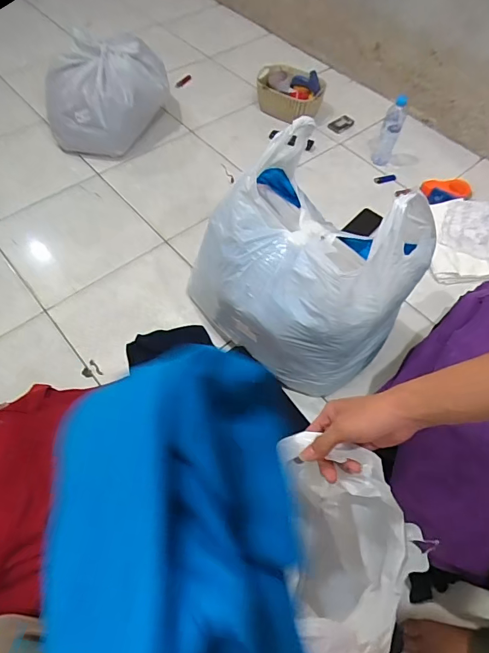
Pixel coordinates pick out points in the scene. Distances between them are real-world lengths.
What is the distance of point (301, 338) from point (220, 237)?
0.264m

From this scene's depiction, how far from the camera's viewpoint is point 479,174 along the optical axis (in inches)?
57.58

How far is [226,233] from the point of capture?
844mm

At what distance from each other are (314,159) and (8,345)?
1097 mm

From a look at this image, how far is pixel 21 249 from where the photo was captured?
3.842 ft

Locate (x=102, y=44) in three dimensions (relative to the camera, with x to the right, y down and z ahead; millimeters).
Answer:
(-440, -873, 1296)

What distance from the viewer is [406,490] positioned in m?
0.747

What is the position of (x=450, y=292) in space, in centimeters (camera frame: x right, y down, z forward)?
(57.9, -9.4, 117.3)

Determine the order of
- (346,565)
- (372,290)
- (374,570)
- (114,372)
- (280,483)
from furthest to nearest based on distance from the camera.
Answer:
(114,372) > (372,290) > (346,565) > (374,570) > (280,483)

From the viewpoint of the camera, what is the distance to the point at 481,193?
1.501 meters

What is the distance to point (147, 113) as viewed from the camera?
1.384m

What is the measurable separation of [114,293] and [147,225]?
0.260m

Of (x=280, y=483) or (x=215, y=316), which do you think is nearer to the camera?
(x=280, y=483)

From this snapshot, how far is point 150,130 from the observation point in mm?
1393

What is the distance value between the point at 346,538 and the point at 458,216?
40.76 inches

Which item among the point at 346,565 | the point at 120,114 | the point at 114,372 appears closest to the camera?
the point at 346,565

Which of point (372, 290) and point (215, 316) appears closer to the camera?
point (372, 290)

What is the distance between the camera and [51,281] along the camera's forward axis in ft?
3.745

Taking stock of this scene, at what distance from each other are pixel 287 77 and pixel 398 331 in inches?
39.87

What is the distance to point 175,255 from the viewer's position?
1.203 metres

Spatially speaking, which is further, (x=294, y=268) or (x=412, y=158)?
(x=412, y=158)

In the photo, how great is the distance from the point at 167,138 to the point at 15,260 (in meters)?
0.676

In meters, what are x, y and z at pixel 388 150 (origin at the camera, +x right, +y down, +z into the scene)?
(0.489, -0.599, 1.425)
